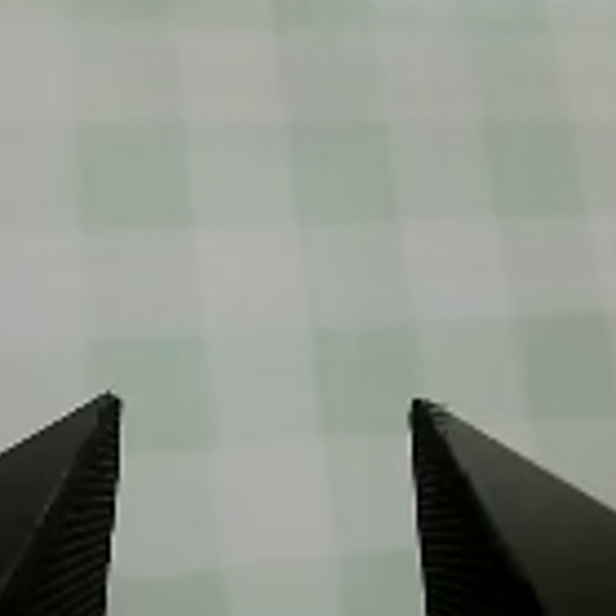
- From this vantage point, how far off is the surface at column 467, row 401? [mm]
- About 388 millimetres.
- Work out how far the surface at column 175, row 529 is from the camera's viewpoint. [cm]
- About 35.0 centimetres.
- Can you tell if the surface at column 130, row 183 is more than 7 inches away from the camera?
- Yes.
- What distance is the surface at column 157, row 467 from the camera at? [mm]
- About 353 millimetres.
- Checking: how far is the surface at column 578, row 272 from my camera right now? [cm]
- About 41.3 centimetres.
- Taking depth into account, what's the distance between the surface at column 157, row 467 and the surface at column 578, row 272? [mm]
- About 178 millimetres.
